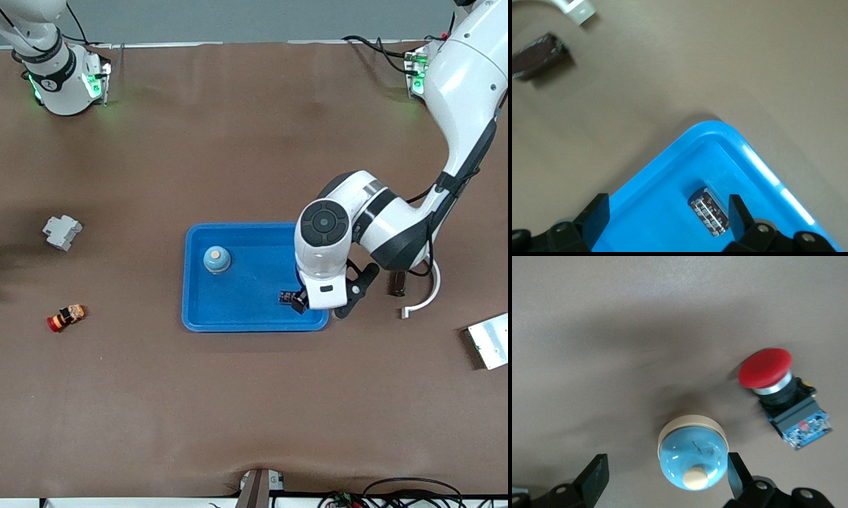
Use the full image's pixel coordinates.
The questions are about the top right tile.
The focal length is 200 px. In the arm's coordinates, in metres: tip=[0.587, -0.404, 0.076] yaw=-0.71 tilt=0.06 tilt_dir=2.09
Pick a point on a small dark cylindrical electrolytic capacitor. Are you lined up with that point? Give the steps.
Small dark cylindrical electrolytic capacitor: pixel (708, 211)
Where the gripper would land: (676, 175)
Offset right in the image ≈ 0.036 m
Offset up in the image ≈ -0.034 m
Image right, in the arm's axes = (cos(yaw), sin(yaw)) = (cos(-0.71), sin(-0.71)) = (0.758, -0.652)
Image up, in the arm's axes = (-sin(yaw), cos(yaw)) = (0.652, 0.758)
Move = offset right × image right + offset up × image up = 0.036 × (0.758, -0.652) + (-0.034) × (0.652, 0.758) = (0.005, -0.049) m
New position = tip + move = (0.587, -0.404) + (0.005, -0.049) = (0.592, -0.453) m
Distance to move = √(0.005² + (-0.049)²) = 0.049 m
Lined up (within 0.02 m)? 0.049 ≥ 0.02, so no
